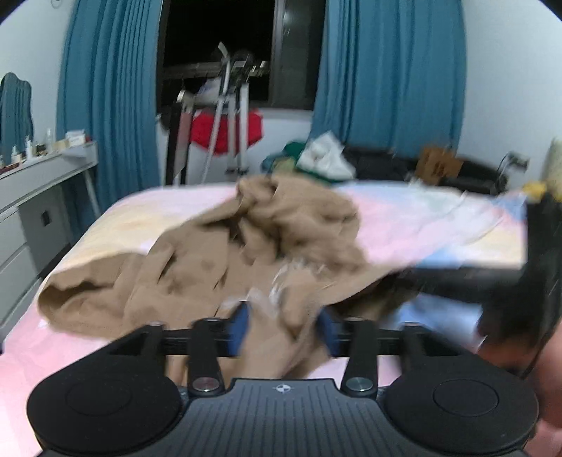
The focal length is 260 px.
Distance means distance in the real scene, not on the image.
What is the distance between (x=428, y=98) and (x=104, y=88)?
7.637 feet

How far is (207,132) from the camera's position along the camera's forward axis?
1200 mm

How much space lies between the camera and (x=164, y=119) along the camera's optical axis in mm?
1492

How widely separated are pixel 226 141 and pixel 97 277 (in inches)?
45.75

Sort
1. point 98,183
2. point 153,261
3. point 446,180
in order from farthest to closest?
point 98,183
point 446,180
point 153,261

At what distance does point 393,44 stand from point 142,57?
172.7cm

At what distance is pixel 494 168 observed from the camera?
130.2 cm

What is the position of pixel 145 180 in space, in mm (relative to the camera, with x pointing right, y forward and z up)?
(-924, 1551, 427)

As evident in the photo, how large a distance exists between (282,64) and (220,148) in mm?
895

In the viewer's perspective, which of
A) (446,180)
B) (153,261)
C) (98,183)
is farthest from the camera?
(98,183)

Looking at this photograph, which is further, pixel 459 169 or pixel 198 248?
pixel 459 169

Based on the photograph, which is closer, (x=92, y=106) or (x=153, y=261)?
(x=153, y=261)

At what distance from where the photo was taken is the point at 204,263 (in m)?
0.256

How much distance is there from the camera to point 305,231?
0.882 ft

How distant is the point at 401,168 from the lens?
1.366 m

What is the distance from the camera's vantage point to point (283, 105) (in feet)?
5.368

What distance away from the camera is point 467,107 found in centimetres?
152.0

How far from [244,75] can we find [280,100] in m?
0.765

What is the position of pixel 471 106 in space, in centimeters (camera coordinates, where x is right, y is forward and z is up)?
(152.2, 148.0, 111.0)

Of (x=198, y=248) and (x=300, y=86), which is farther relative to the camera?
(x=300, y=86)

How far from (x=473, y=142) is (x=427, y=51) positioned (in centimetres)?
80.2

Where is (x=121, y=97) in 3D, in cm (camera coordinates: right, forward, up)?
(-106.0, 126.4, 96.0)

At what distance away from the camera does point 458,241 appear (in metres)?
0.494
